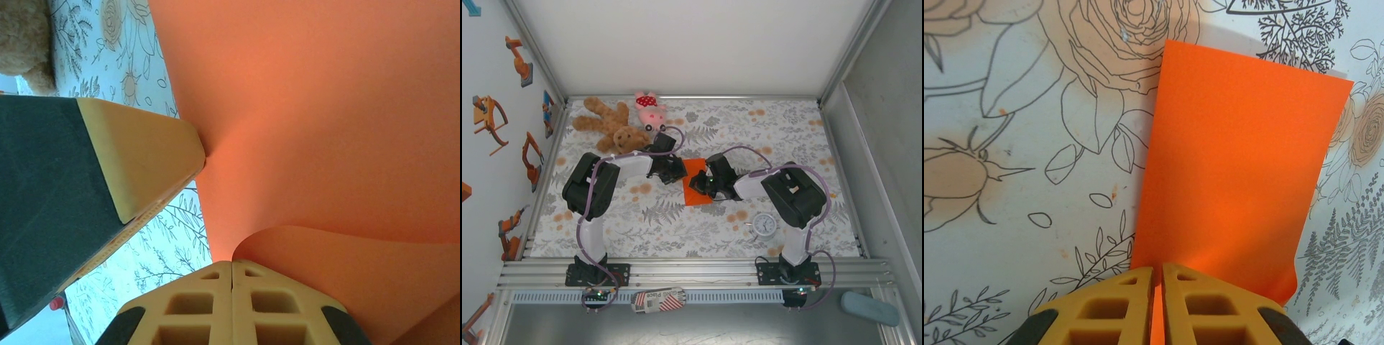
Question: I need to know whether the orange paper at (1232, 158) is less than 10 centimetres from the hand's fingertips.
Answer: yes

